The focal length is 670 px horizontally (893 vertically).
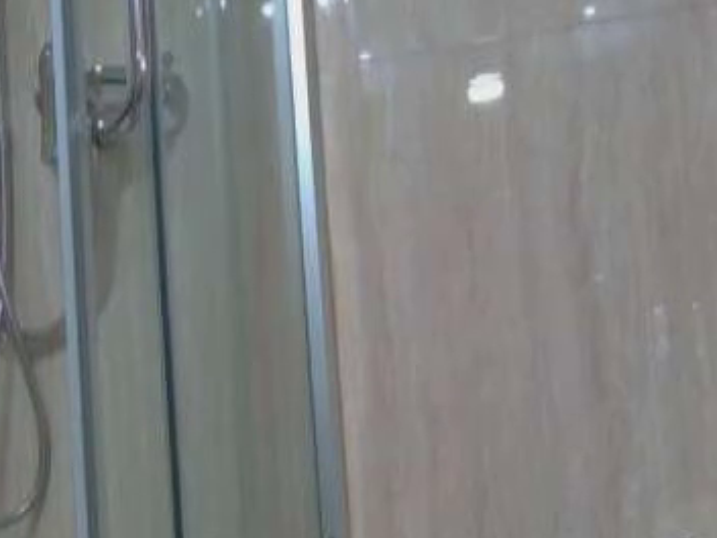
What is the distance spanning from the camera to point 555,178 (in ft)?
2.992

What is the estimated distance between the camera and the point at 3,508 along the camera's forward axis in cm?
106.6

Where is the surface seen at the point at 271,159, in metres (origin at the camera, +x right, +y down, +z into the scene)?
(-0.111, -0.107, 0.931)

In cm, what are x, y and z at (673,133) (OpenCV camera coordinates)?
(43.7, -14.5, 88.0)

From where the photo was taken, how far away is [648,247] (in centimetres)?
86.4

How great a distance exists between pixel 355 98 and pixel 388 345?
278 millimetres

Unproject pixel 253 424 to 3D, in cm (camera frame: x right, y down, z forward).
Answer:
(-12.0, 13.7, 79.2)

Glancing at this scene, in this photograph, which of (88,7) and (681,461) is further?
(681,461)

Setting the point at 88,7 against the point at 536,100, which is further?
the point at 536,100

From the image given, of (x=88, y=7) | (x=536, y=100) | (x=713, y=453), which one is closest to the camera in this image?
(x=88, y=7)

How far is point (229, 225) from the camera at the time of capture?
779 mm

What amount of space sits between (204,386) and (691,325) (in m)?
0.617

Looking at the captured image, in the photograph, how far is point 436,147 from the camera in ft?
3.159

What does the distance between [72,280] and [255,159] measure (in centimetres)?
37.9

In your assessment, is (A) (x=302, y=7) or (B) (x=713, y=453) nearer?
(B) (x=713, y=453)

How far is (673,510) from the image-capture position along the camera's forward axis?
2.625 ft

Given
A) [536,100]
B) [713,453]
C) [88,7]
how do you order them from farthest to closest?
[536,100] > [713,453] > [88,7]

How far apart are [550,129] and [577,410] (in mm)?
300

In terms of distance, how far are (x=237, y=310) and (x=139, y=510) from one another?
26.0 centimetres

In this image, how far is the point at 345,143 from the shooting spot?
1003mm

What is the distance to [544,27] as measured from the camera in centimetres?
94.4

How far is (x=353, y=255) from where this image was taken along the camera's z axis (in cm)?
97.3

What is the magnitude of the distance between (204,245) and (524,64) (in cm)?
50.2
